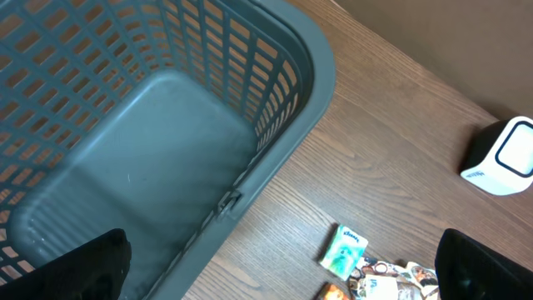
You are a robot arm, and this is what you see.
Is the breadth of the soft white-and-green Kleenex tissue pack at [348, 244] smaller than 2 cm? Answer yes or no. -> no
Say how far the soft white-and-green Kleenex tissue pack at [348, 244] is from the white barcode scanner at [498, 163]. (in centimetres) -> 29.6 cm
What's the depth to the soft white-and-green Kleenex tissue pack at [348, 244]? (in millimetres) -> 448 mm
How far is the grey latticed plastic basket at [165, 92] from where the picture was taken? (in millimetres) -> 466 mm
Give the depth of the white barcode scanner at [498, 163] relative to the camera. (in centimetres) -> 46.1 cm
